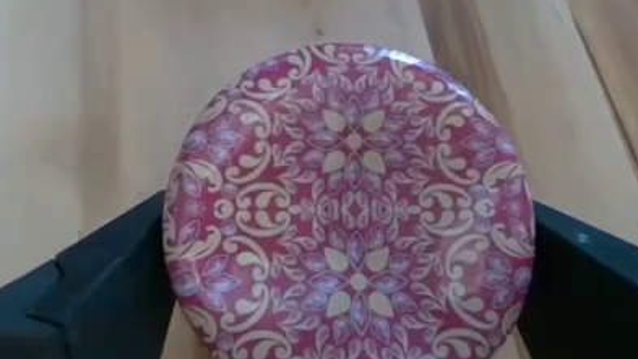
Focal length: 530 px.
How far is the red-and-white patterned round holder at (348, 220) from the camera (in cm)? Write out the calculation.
Physical size ≈ 5.9 cm
Edge pixels: (164, 227), (533, 227)
Apparent size = 533 - 164 = 369 px
Distance from the camera = focal length · physical size / apparent size = 530 · 5.9 / 369 = 8.5 cm
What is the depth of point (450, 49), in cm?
14.9
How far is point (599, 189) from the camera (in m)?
0.135
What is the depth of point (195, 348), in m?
0.121
